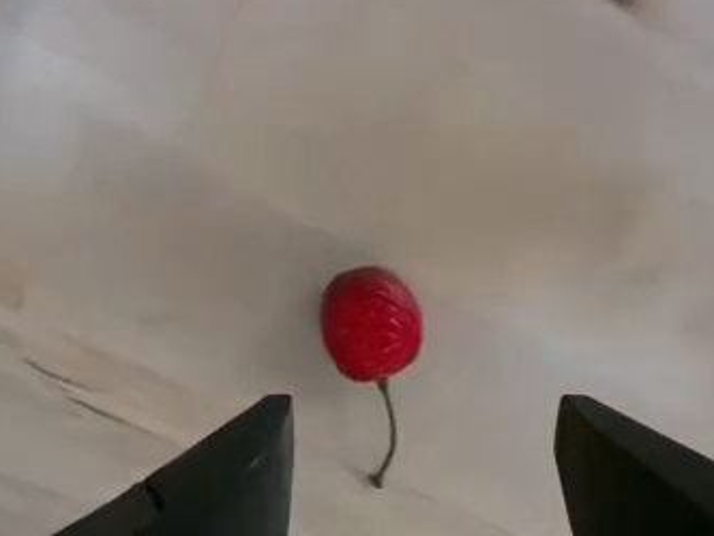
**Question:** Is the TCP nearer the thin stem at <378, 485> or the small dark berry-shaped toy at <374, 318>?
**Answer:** the small dark berry-shaped toy

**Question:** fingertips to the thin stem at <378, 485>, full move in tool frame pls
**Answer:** 1.0 cm left, 4.3 cm down, 4.8 cm forward

